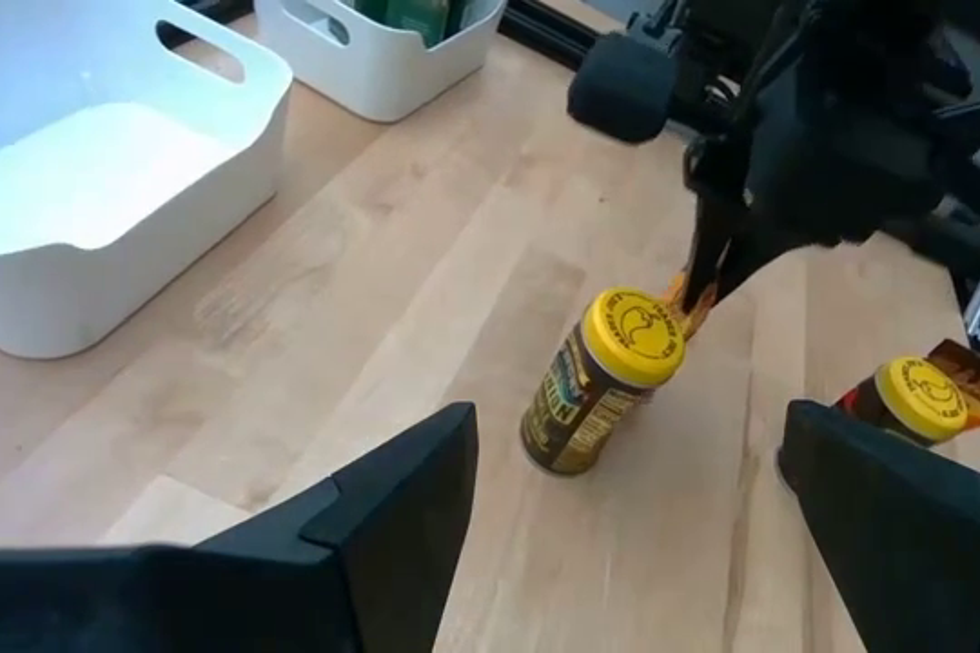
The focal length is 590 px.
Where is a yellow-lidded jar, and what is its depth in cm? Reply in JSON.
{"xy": [621, 352], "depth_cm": 25.2}
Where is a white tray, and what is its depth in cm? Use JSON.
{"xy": [133, 142], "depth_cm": 36.1}
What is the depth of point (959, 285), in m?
0.64
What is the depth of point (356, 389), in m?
0.32
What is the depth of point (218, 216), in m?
0.33
